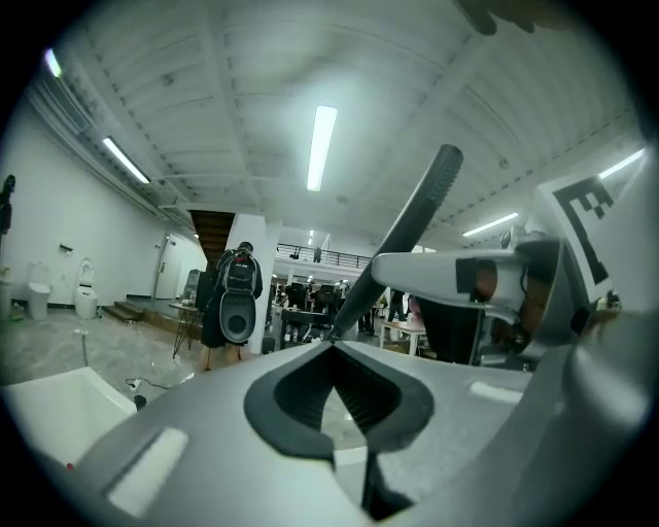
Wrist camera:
[request] How much more remote from the camera is the spot at pixel (415, 332) than the spot at pixel (267, 136)? (in feet)
[reply] 1.8 ft
[request] The spot at pixel (331, 175) vs the spot at pixel (420, 346), which is nearer the lens?
[reply] the spot at pixel (331, 175)
[request] The spot at pixel (209, 155) and the spot at pixel (442, 241): how much farther off is the second one? (in feet)
[reply] 6.5 ft
